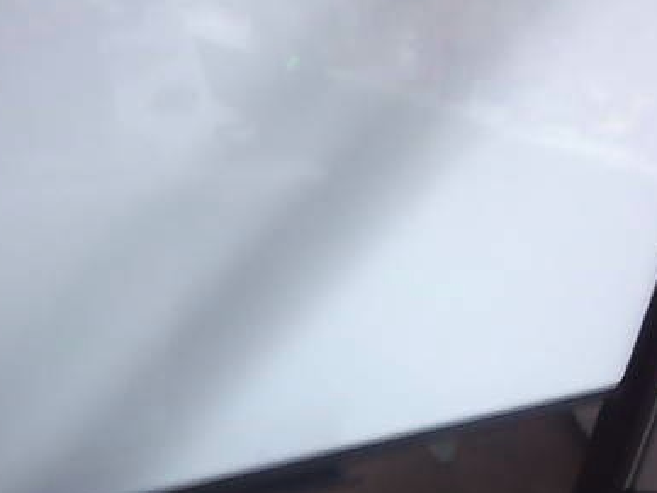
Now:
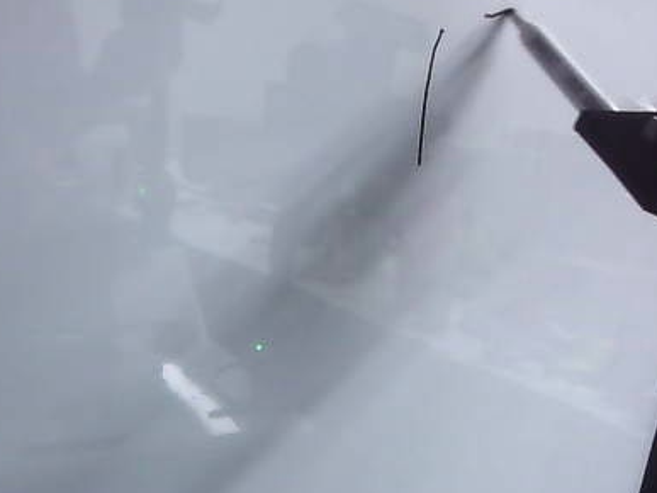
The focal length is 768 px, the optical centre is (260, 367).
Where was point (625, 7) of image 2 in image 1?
out of view
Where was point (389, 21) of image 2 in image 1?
out of view
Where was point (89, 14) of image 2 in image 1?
out of view
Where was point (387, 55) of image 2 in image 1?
out of view
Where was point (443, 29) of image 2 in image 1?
out of view
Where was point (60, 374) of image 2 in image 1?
out of view
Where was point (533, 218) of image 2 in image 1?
out of view
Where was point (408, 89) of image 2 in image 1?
out of view
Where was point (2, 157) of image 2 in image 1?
out of view
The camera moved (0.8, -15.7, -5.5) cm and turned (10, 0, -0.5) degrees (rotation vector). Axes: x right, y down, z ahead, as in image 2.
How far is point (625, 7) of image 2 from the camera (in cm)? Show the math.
In image 1: out of view, so can't triangulate
Depth ≈ 48.0 cm
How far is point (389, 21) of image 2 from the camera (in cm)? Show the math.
In image 1: out of view, so can't triangulate
Depth ≈ 40.1 cm
